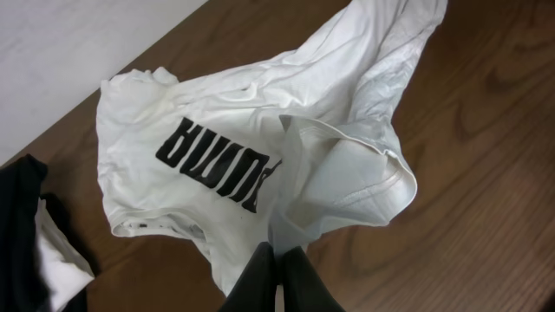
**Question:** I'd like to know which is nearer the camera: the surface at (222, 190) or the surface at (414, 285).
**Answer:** The surface at (414, 285).

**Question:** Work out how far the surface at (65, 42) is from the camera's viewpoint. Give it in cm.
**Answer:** 48.8 cm.

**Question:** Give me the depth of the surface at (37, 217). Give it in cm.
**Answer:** 38.1 cm.

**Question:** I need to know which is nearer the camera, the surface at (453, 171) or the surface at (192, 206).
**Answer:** The surface at (453, 171).

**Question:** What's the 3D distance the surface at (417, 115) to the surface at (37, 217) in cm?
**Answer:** 54.7 cm.

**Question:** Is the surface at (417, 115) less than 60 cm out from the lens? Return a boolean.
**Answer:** True

